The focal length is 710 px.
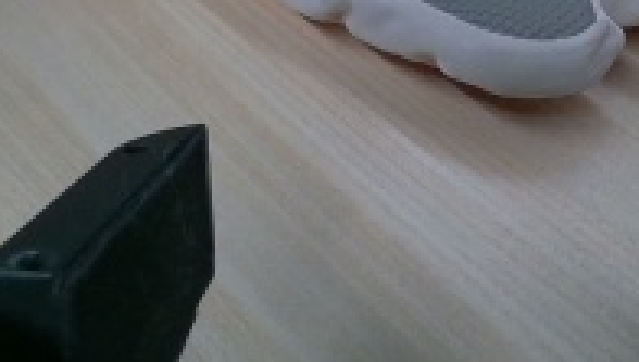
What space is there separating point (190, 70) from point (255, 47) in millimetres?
15

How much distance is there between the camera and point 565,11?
0.122 meters

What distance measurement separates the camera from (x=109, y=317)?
0.072 m

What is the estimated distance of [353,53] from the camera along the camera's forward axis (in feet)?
0.512

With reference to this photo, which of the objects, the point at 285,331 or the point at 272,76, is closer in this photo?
the point at 285,331

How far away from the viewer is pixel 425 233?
5.31 inches

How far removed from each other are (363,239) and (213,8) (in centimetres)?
7.0

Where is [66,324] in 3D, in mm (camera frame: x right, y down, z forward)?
(-21, 12, 65)

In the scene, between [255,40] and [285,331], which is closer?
[285,331]

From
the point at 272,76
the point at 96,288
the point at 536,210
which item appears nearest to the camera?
the point at 96,288

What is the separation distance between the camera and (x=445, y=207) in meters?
0.137

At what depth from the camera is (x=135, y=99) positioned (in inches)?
6.36

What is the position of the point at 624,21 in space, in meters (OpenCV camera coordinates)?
(0.062, -0.032, 0.135)

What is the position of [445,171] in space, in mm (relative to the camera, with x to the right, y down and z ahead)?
(25, -2, 140)

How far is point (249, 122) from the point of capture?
154mm

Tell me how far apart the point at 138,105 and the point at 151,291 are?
0.087 metres

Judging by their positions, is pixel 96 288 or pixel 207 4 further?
pixel 207 4

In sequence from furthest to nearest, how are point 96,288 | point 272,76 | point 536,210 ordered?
point 272,76 > point 536,210 > point 96,288

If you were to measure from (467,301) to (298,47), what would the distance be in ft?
0.225

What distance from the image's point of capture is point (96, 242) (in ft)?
0.230

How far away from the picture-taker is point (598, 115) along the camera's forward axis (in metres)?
0.138

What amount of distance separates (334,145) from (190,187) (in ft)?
0.197
